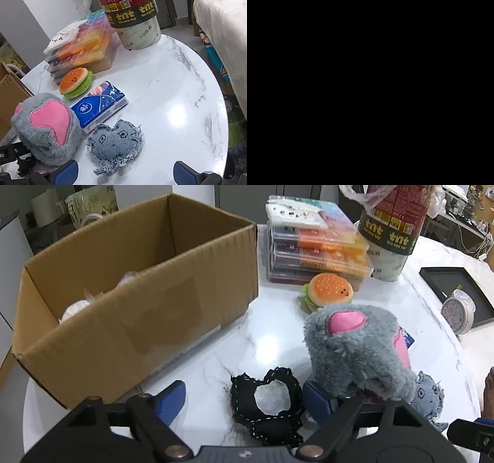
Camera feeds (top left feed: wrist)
A gripper closing on the denim plush at (114, 144) needs an opening of about 0.064 m.
Taking depth into account, the blue tissue pack at (100, 106) and the denim plush at (114, 144) are 0.064 m apart.
Measured from the camera, the closer of the blue tissue pack at (100, 106) and the denim plush at (114, 144) is the denim plush.
